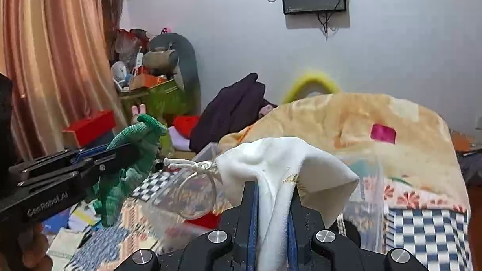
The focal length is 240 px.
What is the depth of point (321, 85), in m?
1.555
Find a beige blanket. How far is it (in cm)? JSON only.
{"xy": [336, 123], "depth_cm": 78.4}
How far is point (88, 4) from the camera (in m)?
1.331
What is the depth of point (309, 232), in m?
0.083
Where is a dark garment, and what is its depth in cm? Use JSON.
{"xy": [235, 107], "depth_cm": 97.6}
